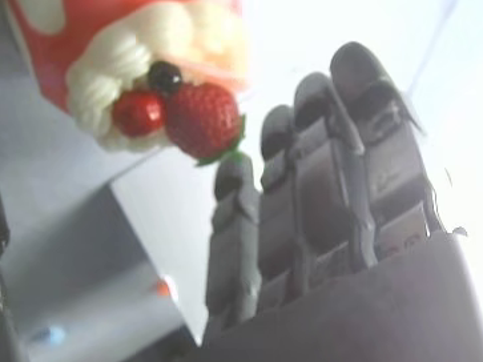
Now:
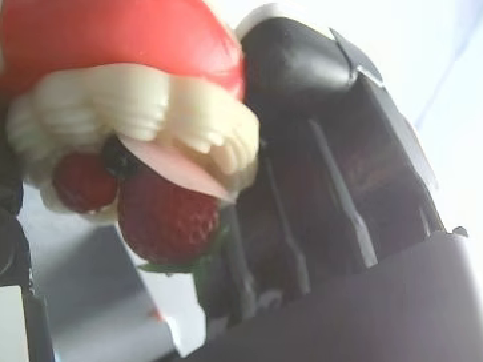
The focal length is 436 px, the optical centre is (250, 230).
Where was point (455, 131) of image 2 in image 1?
[447, 94]
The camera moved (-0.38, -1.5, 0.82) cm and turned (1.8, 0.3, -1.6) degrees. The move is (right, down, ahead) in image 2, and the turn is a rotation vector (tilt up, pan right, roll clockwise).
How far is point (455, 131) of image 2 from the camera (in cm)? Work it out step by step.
In image 1: (447, 94)
Lens distortion: small
Without the rotation = (447, 94) rotated by (-1.8, -0.3, 1.6) degrees = (446, 115)
Parallax in y = 115 - 131 = -16 px
Pixels from centre = 115 - 230 = -115 px
Depth = (focal length * move down - pixels from centre * move ahead) / parallax = (436 * (-1.5) - (-115) * 0.82) / (-16) = (-654 - (-94.3)) / (-16) = -559.7 / (-16) = 35.0 cm
